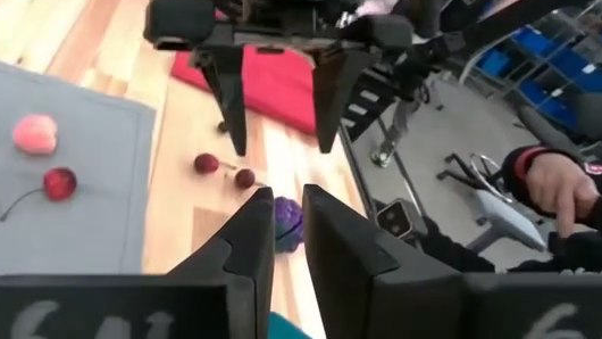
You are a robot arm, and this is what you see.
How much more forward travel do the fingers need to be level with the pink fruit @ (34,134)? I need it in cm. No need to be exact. 17
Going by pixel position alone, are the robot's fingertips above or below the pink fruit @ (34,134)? below
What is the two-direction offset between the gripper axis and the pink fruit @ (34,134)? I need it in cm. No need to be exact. 18 to the left, then 4 down
